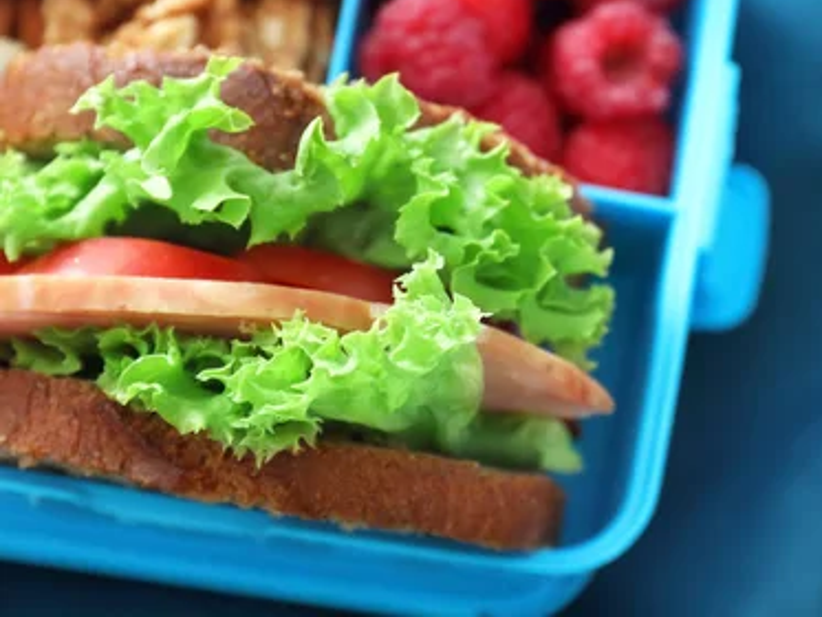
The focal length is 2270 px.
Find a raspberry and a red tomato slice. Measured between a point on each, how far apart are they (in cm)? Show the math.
Raspberry: at (615, 62), depth: about 43.2 cm
Red tomato slice: at (142, 261), depth: about 33.4 cm
Gap across the image: about 7.6 cm
Depth gap = 43.2 - 33.4 = 9.8 cm
Straight-line distance = sqrt(gap across the image^2 + depth gap^2) = sqrt(7.6^2 + 9.8^2) = 12.4 cm
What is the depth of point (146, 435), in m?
0.341
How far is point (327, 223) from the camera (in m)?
0.353
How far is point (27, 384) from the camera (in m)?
0.336
